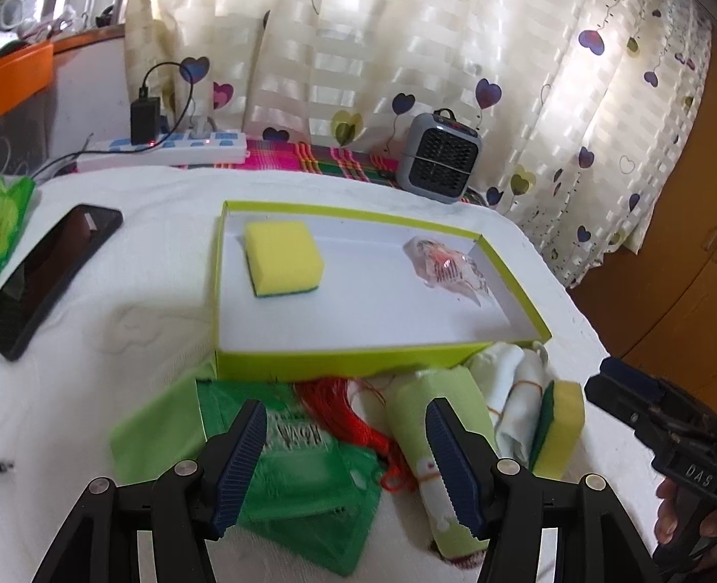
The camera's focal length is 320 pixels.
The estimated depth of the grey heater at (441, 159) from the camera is 17 inches.
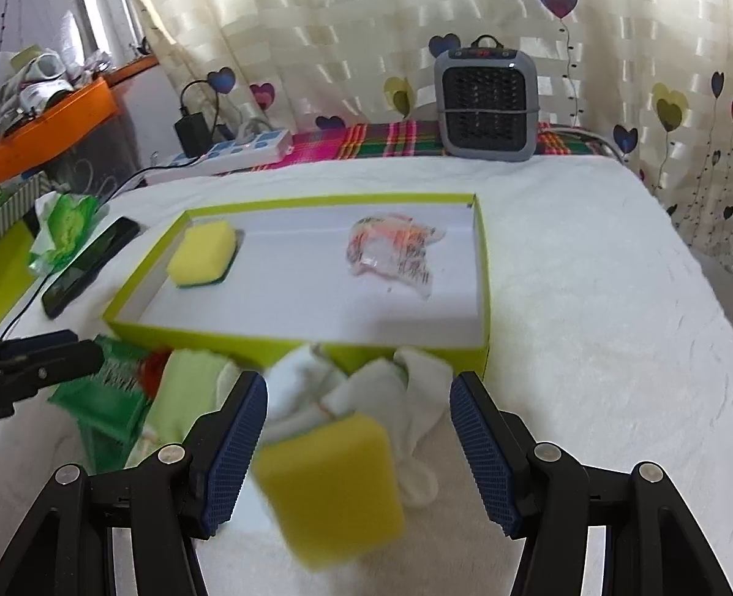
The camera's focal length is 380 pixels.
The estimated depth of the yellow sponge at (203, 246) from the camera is 11 inches.
